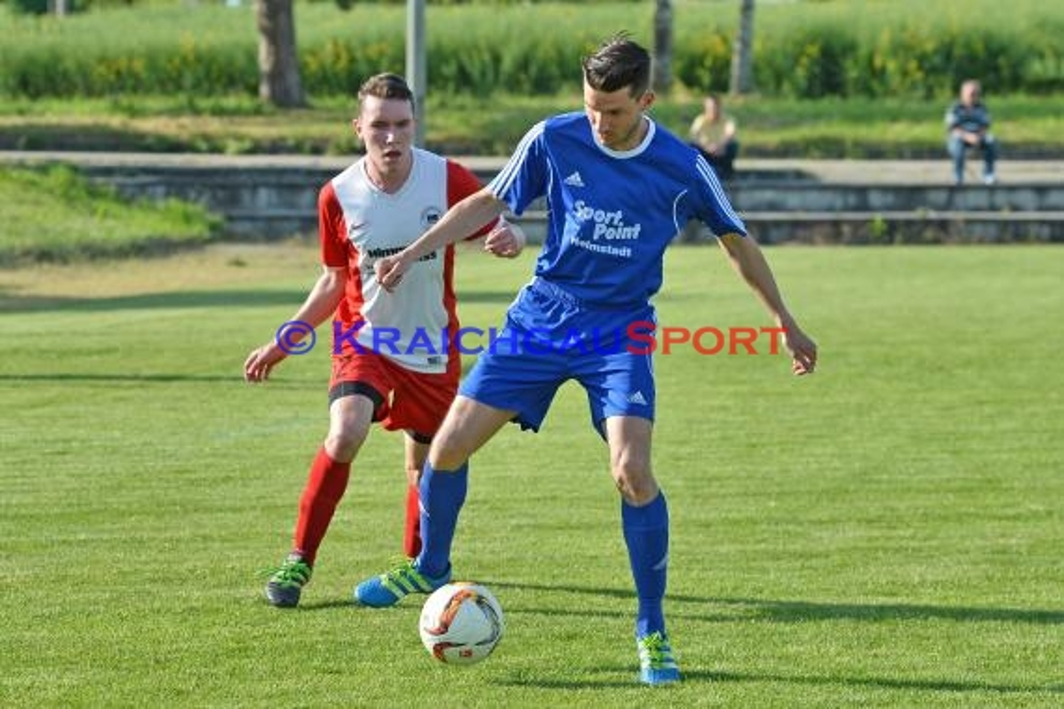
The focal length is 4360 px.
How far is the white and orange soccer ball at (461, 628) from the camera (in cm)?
1407.8
